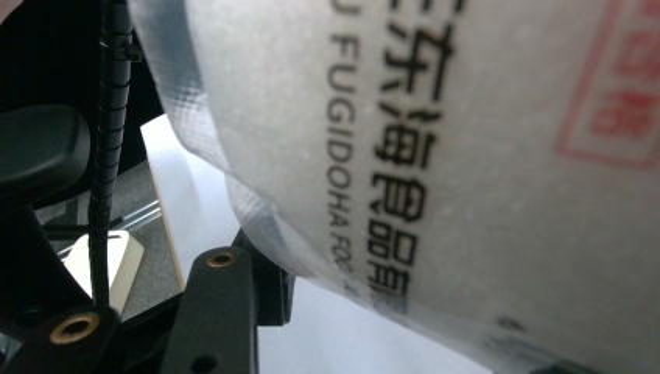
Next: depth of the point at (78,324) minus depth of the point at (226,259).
roughly -2.0 centimeters
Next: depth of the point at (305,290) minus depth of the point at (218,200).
roughly -6.0 centimeters
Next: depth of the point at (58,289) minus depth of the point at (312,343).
roughly 8.7 centimeters
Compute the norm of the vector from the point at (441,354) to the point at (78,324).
roughly 16.1 centimeters
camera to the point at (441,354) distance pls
roughly 17.1 centimeters
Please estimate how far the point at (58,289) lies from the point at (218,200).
roughly 15.5 centimeters
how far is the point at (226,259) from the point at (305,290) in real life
roughly 13.3 centimeters
